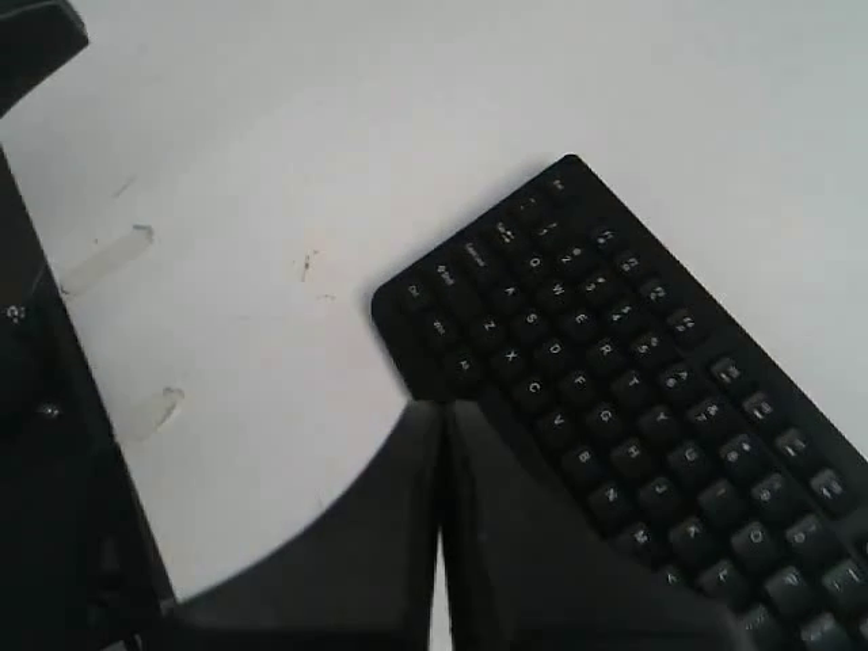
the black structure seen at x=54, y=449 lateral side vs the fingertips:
Left
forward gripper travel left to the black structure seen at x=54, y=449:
8.7 inches
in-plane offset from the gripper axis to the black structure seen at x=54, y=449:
Left: 8.2 inches; down: 5.3 inches
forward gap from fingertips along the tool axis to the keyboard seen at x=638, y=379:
6.6 inches
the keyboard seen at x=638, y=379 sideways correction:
Right: 3.6 inches
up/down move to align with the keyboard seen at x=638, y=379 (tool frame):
Down: 2.6 inches
